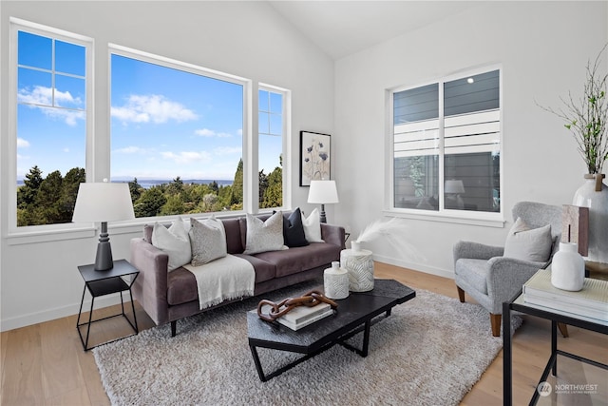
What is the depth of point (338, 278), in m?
2.225
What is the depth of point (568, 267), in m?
1.340
